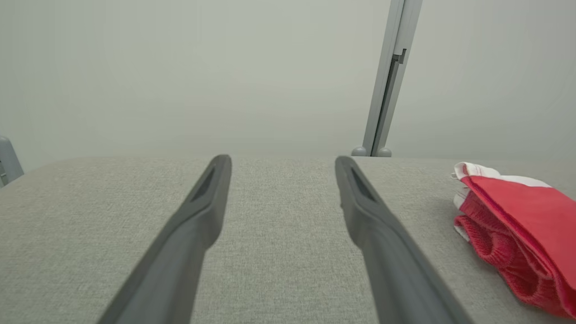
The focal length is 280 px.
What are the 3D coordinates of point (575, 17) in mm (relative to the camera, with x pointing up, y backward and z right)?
(336, -574, 672)

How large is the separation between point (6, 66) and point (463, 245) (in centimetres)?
95.0

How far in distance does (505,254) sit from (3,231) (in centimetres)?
47.1

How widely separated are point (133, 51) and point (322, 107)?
1.503 feet

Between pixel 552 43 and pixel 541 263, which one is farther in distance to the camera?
pixel 552 43

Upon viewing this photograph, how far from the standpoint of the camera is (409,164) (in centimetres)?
43.2

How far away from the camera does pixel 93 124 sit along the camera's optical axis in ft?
2.245

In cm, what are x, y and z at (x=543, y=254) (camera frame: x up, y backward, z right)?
(-6.9, -19.6, 18.9)

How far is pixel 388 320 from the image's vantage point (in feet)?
0.208

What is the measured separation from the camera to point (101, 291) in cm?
21.5

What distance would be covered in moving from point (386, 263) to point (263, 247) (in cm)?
20.5

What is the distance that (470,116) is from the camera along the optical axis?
0.701 meters

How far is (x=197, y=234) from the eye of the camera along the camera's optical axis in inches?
2.94

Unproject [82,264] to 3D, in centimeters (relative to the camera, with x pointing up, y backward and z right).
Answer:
(-8.8, -23.6, -17.7)

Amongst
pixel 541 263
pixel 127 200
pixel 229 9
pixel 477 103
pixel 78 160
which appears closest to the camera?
pixel 541 263

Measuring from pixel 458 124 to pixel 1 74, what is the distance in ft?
3.771

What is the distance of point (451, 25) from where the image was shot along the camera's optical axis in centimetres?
58.7

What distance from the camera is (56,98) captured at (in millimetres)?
647

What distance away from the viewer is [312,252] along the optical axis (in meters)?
0.256

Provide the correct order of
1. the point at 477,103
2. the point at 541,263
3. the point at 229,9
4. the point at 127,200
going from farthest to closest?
the point at 477,103, the point at 229,9, the point at 127,200, the point at 541,263

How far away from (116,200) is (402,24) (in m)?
0.639

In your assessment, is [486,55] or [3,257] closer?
[3,257]

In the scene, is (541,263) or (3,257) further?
(3,257)
